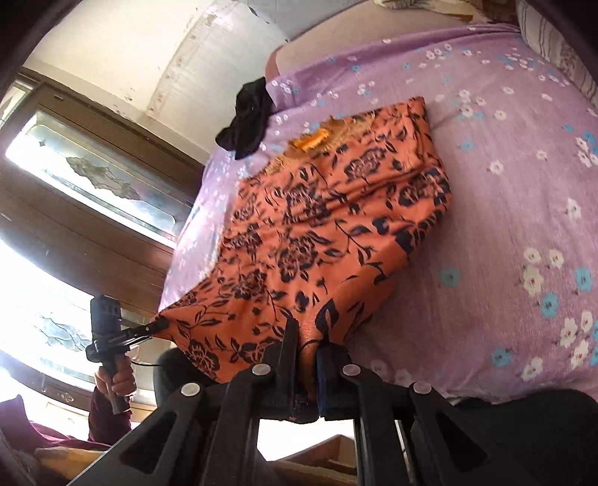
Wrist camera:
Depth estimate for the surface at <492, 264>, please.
Roughly 16.4 centimetres.

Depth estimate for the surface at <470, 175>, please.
Roughly 20.8 centimetres.

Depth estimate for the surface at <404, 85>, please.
Roughly 34.7 centimetres.

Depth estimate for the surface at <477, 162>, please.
Roughly 20.4 centimetres.

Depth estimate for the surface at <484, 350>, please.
Roughly 14.5 centimetres.

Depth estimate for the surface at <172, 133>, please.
Roughly 113.9 centimetres.

